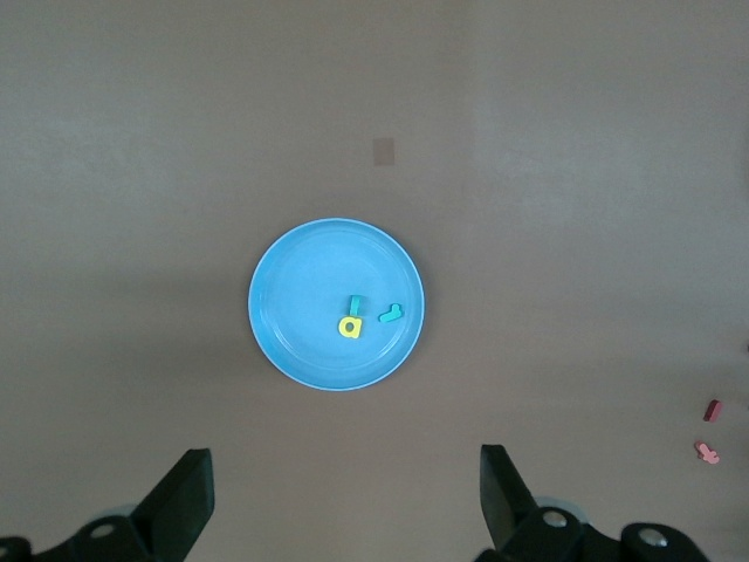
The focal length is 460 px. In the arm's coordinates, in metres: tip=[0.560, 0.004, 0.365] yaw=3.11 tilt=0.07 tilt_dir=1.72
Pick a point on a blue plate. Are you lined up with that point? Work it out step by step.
Blue plate: at (323, 286)
Spot straight below the gripper: (365, 290)
Offset right in the image ≈ -0.048 m
Offset up in the image ≈ 0.006 m
Image right, in the arm's axes = (cos(yaw), sin(yaw)) = (cos(3.11), sin(3.11)) = (-1.000, 0.032)
Image up, in the arm's axes = (-sin(yaw), cos(yaw)) = (-0.032, -1.000)
Move = offset right × image right + offset up × image up = -0.048 × (-1.000, 0.032) + 0.006 × (-0.032, -1.000) = (0.048, -0.008) m
New position = tip + move = (0.560, 0.004) + (0.048, -0.008) = (0.608, -0.004) m
Distance to move = √(0.048² + (-0.008)²) = 0.049 m
Lined up (within 0.02 m)? 0.049 ≥ 0.02, so no
